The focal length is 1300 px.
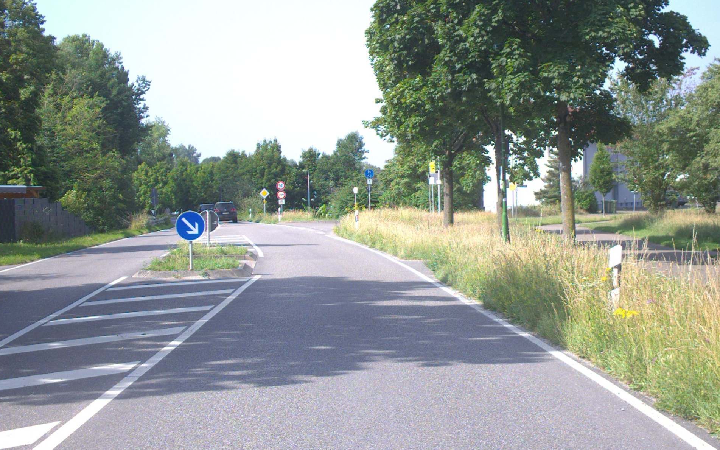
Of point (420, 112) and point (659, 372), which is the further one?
point (420, 112)

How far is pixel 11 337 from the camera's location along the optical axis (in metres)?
15.2

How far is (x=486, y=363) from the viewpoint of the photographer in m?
12.7

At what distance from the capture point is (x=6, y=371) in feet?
39.6

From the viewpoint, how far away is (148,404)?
1001 cm

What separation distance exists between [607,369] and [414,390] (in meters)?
2.22

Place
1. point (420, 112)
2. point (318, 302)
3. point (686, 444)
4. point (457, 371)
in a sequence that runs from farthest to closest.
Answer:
point (420, 112)
point (318, 302)
point (457, 371)
point (686, 444)

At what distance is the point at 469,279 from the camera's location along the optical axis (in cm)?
2322

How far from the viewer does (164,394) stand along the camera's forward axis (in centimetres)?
1054

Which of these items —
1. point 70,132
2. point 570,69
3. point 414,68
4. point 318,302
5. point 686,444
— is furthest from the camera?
point 70,132

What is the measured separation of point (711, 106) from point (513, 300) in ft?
135

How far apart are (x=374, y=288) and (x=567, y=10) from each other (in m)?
7.96

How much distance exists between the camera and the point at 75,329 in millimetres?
16018

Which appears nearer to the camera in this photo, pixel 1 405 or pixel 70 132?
pixel 1 405

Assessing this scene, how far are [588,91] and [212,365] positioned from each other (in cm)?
1405

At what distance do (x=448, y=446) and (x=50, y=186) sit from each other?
49.8 meters

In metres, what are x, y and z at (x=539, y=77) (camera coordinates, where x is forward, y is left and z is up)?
(24.85, -3.44, 2.80)

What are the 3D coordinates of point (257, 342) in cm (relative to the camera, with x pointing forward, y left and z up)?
(1452, 115, -130)

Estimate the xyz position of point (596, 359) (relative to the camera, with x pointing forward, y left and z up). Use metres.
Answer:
(12.41, -2.26, -1.28)

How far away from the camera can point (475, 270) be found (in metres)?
22.1

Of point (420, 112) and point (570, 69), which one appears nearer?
point (570, 69)

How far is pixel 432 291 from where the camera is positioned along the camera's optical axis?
75.2 feet

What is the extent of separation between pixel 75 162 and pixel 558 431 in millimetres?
62414
